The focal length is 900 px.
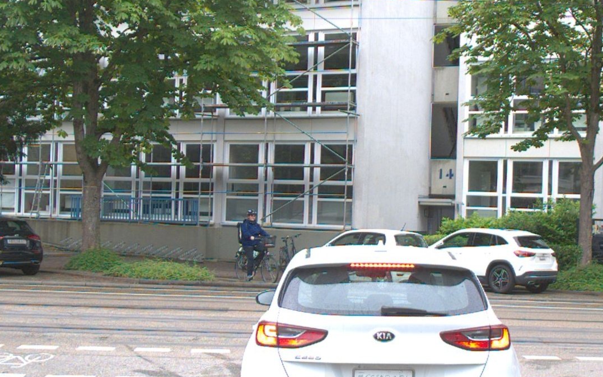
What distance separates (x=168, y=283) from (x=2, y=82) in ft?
24.7

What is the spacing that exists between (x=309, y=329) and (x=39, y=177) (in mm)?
33494

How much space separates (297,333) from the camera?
212 inches

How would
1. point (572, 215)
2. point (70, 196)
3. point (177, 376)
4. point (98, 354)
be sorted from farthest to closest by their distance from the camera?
point (70, 196), point (572, 215), point (98, 354), point (177, 376)

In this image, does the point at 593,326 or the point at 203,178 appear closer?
the point at 593,326

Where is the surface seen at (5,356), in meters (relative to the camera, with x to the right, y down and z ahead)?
(-3.44, 1.86, 10.54)

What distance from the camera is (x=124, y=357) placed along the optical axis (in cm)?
1078

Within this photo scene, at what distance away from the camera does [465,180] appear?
3679cm

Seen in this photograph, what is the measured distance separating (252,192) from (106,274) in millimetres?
13279

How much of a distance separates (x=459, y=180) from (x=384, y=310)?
32.1m

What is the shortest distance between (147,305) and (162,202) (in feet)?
54.3

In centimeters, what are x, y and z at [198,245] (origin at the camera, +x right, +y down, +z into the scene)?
(-361, 192, 3182)

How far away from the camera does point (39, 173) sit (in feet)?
126

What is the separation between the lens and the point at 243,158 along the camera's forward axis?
114 ft

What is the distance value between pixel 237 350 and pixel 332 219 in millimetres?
20421

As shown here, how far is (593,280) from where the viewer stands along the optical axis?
946 inches

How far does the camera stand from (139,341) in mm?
11914

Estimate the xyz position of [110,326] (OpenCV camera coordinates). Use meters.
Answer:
(-2.74, 1.88, 12.99)

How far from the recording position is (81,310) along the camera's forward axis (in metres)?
14.9

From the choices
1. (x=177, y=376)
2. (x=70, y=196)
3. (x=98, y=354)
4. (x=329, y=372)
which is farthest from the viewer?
(x=70, y=196)

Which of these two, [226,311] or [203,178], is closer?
[226,311]

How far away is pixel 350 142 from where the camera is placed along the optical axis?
103 ft

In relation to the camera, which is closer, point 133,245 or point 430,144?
point 133,245
